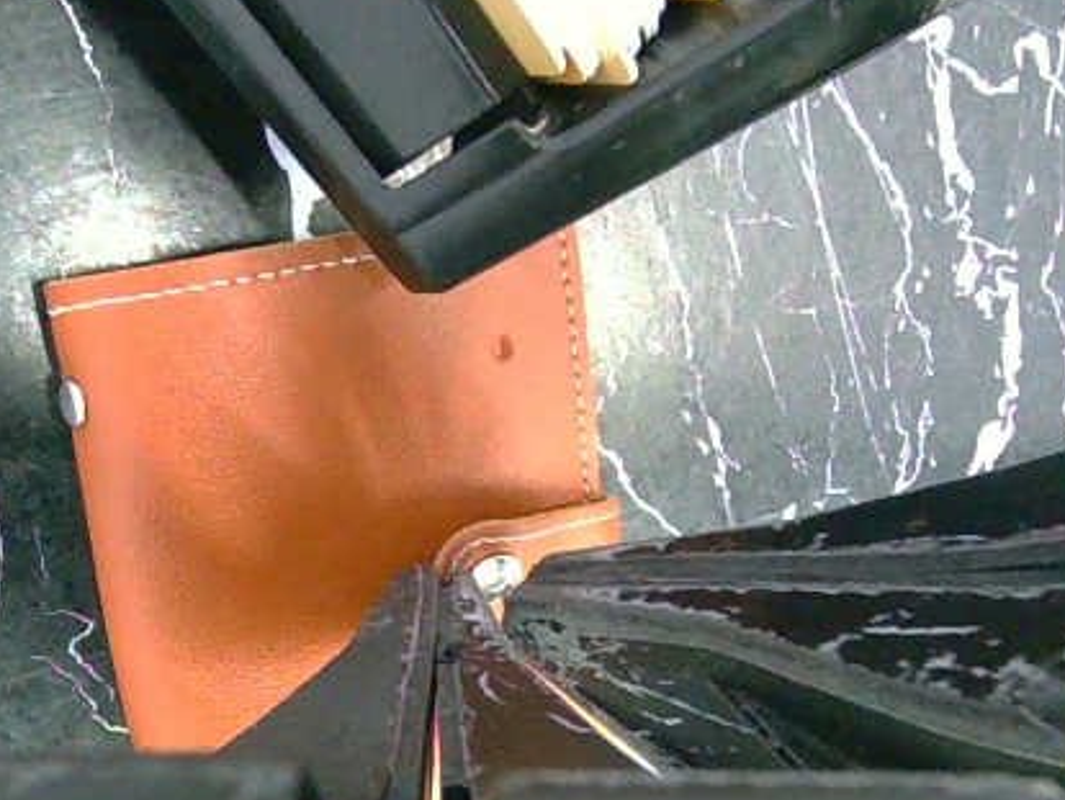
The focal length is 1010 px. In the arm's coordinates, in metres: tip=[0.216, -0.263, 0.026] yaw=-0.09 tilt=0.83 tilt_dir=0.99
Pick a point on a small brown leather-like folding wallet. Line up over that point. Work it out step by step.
Small brown leather-like folding wallet: pixel (302, 430)
Going straight down, the gripper lands at: (383, 568)
Gap right in the picture ≈ -0.018 m
Gap up in the picture ≈ 0.025 m
Picture right, in the arm's axes = (cos(yaw), sin(yaw)) = (cos(-0.09), sin(-0.09)) = (0.996, -0.090)
Picture up, in the arm's axes = (-sin(yaw), cos(yaw)) = (0.090, 0.996)
Move = gap right × picture right + gap up × picture up = -0.018 × (0.996, -0.090) + 0.025 × (0.090, 0.996) = (-0.016, 0.027) m
Target = tip + move = (0.216, -0.263) + (-0.016, 0.027) = (0.200, -0.236) m
Length of the move = √((-0.016)² + 0.027²) = 0.031 m
Already lined up (within 0.02 m)? 0.031 ≥ 0.02, so no
